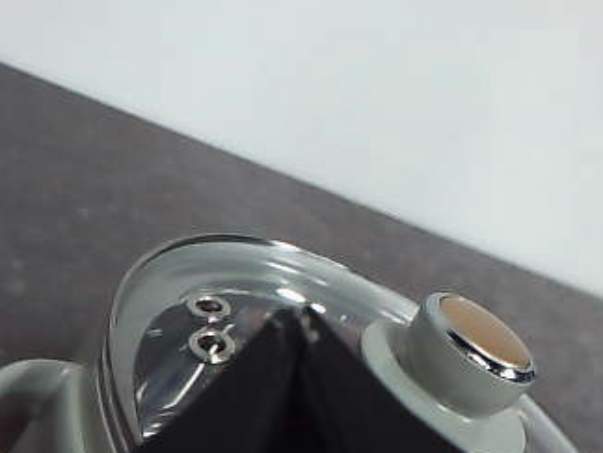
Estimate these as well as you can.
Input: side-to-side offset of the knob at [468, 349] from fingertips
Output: Right by 59 millimetres
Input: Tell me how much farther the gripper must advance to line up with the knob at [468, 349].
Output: 133 millimetres
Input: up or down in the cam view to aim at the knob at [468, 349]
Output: Down
